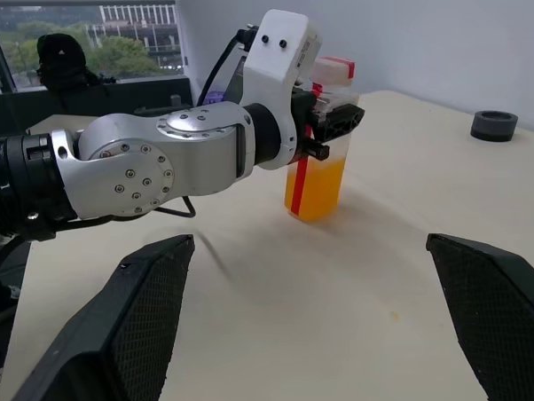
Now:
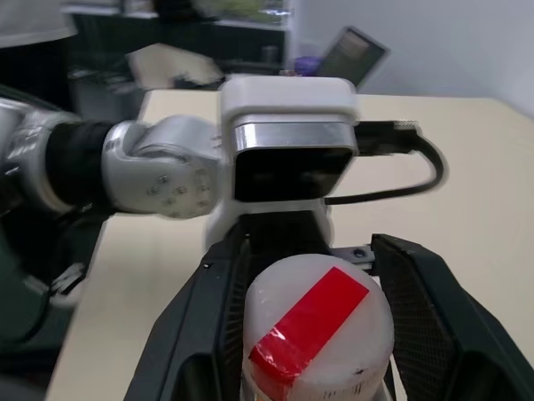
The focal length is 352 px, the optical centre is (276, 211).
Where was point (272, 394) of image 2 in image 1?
moved
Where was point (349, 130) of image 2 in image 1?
moved
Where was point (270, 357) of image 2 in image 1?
moved
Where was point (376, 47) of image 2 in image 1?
hidden
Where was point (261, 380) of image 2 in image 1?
moved
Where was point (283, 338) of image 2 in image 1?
moved
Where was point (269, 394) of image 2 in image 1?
moved
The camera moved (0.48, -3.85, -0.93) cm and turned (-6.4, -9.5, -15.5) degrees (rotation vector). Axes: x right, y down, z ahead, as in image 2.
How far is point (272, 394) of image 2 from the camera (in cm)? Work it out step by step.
Same point in image 1: it moved, so can't triangulate
Depth by eye ≈ 7.5 cm
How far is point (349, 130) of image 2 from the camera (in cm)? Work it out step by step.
Same point in image 1: it moved, so can't triangulate
Depth by eye ≈ 11.1 cm
